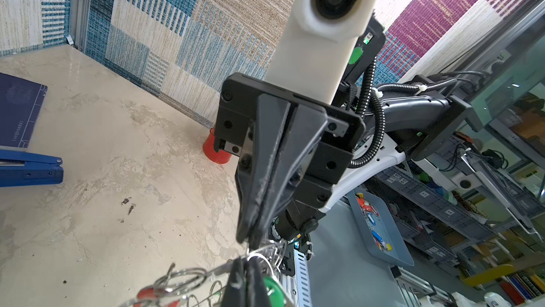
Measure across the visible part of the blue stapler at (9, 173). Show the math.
True span ≈ 5.4 cm
Opposite edges: (8, 150), (10, 186)
Span in pixels = sqrt((10 - 8)^2 + (186 - 150)^2) = 36 px
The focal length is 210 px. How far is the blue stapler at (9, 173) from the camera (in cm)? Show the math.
Distance from the camera = focal length * true span / span in pixels = 210 * 5.4 / 36 = 31.5 cm
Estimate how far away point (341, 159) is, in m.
0.155
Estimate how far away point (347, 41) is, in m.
0.124
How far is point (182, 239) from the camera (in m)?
0.416
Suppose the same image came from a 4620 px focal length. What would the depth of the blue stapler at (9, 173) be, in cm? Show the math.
Distance from the camera = focal length * true span / span in pixels = 4620 * 5.4 / 36 = 693.0 cm
